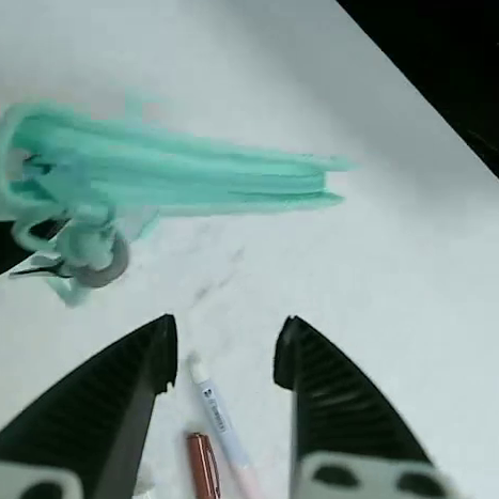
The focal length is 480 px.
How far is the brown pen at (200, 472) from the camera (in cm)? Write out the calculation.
True size ~ 1.9 cm
Opposite edges: (191, 474), (217, 469)
Size in pixels = sqrt((217 - 191)**2 + (474 - 469)**2) = 26 px
Distance from the camera = focal length * true size / size in pixels = 480 * 1.9 / 26 = 35.1 cm
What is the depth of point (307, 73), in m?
0.45
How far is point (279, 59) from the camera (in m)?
0.45
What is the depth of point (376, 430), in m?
0.09
